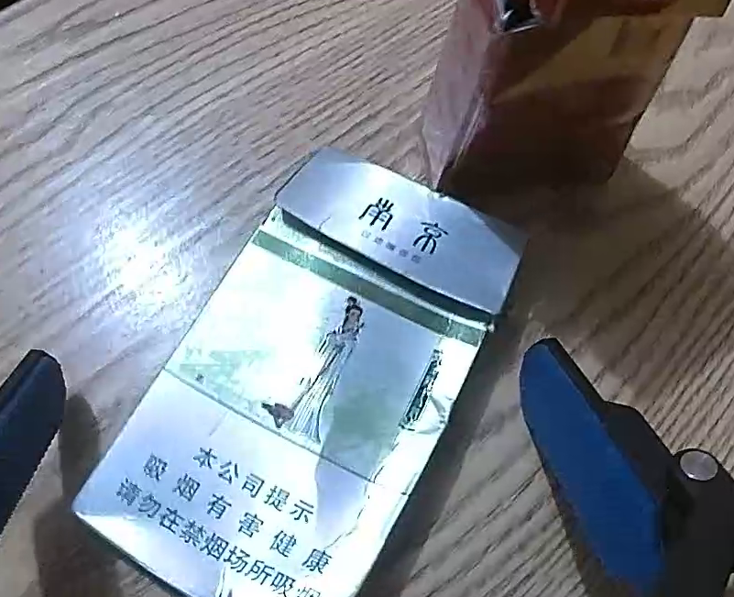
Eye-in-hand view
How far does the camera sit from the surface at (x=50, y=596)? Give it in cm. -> Maybe 9.5 centimetres.
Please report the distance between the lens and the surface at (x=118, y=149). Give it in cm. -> Approximately 14.6 centimetres.
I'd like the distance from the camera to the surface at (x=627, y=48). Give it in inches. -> Depth: 3.9 inches.
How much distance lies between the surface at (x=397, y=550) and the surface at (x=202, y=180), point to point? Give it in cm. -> Roughly 10.4 centimetres.
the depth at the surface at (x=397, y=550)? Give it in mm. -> Approximately 107 millimetres.
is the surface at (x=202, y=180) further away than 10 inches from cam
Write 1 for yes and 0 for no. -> 0
